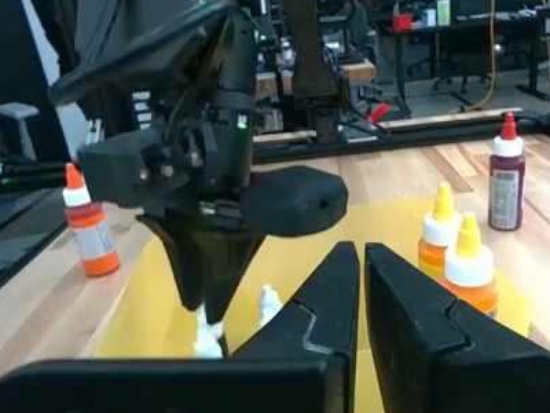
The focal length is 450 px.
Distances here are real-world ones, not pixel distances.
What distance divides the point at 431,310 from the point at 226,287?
0.816ft

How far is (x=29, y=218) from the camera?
2.889 metres

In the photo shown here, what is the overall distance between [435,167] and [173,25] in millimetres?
516

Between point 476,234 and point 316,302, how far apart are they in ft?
0.653

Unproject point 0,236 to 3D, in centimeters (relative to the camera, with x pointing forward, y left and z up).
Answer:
(268.7, 152.5, -16.3)

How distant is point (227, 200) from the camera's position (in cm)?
28.5

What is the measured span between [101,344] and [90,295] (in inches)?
7.67

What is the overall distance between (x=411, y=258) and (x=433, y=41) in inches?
164.31

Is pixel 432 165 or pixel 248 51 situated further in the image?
pixel 432 165

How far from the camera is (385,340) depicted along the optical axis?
8.3cm

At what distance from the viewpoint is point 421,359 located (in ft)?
0.208

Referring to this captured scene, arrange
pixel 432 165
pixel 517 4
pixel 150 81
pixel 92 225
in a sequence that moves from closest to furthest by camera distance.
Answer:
pixel 150 81 → pixel 92 225 → pixel 432 165 → pixel 517 4

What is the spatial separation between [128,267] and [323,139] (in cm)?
39.2

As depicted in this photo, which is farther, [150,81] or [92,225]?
[92,225]

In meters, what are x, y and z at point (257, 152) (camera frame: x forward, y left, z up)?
(0.778, 0.027, 0.094)

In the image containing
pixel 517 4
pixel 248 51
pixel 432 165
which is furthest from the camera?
pixel 517 4

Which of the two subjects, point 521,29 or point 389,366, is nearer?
point 389,366

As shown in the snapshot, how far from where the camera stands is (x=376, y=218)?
1.308ft

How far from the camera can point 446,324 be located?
0.213 feet

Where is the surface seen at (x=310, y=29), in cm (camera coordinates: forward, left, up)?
(60.8, -4.9, 24.4)

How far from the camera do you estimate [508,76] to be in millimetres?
4315

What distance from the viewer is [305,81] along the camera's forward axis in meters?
0.681

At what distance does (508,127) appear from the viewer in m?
0.419
